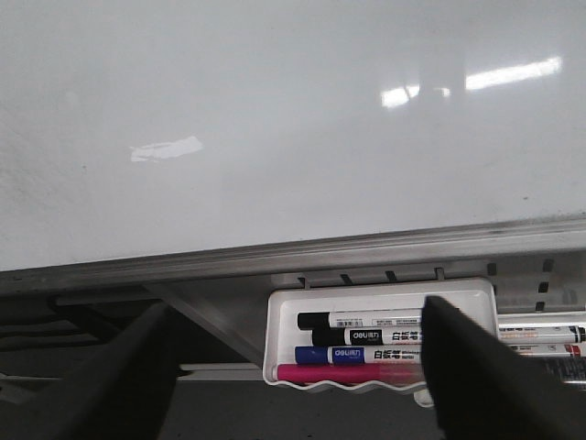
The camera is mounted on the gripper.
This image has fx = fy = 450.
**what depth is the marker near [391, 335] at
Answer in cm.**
Approx. 38.8 cm

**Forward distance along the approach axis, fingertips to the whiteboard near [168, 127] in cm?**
Approx. 18.3 cm

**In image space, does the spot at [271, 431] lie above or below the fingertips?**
Below

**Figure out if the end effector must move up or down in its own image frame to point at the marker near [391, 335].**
Down

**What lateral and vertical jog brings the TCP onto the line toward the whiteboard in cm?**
Left 7.8 cm, up 2.1 cm

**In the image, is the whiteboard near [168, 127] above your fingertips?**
Yes

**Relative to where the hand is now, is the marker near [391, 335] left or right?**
Right

